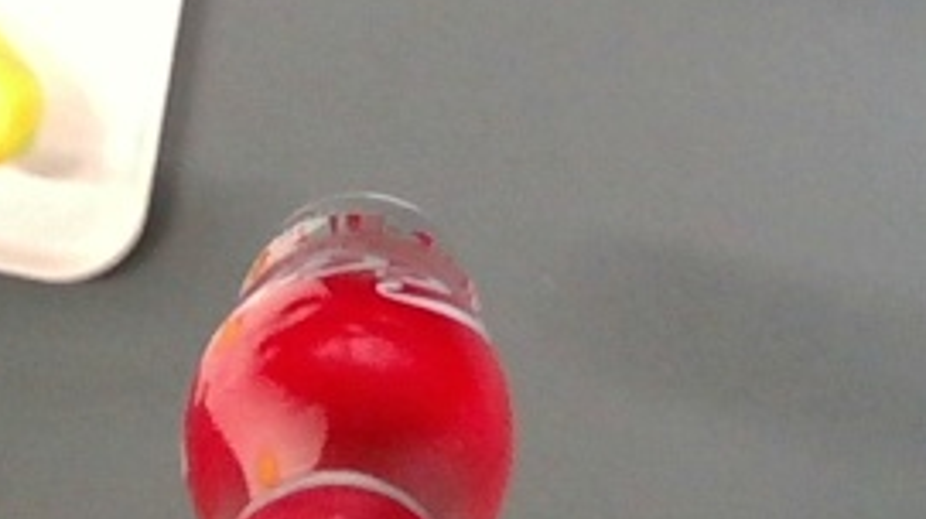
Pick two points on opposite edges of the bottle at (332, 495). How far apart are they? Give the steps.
Real size ≈ 4.2 cm
Edge pixels: (193, 495), (504, 495)
Apparent size = 504 − 193 = 311 px
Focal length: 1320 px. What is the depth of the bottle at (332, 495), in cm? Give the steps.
Distance = focal length × real size ÷ apparent size = 1320 × 4.2 ÷ 311 = 17.8 cm
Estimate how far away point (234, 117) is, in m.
0.49
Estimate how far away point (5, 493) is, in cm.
51.7
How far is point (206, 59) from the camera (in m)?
0.48
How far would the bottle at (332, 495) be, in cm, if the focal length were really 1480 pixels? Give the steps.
Distance = focal length × real size ÷ apparent size = 1480 × 4.2 ÷ 311 = 20.0 cm
